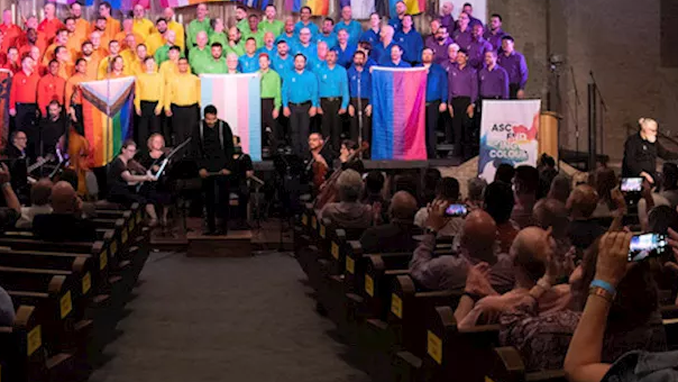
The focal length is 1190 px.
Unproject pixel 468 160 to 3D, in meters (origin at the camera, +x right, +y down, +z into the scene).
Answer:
(1.61, -0.39, 15.11)

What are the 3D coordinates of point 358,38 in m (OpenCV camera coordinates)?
(0.27, -2.07, 16.13)

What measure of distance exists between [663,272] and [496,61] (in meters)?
11.2

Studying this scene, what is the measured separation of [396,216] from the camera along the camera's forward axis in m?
7.10

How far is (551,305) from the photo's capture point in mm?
4144

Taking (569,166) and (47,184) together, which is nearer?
(47,184)

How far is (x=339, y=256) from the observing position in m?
7.45

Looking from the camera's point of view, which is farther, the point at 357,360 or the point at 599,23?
the point at 599,23

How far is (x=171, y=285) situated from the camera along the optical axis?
9.33 meters

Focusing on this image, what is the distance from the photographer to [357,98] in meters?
14.9

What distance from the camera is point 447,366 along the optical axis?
443cm

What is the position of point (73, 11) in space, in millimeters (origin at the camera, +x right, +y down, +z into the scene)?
(-3664, -2471, 16052)

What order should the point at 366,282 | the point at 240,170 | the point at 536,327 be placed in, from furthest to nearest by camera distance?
the point at 240,170 > the point at 366,282 > the point at 536,327

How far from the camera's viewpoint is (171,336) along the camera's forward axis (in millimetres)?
7300

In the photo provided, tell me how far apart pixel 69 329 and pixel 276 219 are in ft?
26.1

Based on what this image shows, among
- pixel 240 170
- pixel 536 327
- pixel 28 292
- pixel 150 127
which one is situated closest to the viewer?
pixel 536 327

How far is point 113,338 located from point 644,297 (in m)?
4.31

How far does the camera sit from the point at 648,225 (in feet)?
23.0

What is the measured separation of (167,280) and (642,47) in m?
10.8

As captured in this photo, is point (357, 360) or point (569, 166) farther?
point (569, 166)

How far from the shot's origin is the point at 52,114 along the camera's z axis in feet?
46.0

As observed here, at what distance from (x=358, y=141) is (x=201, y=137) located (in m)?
2.49

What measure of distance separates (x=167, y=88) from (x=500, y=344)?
10895mm
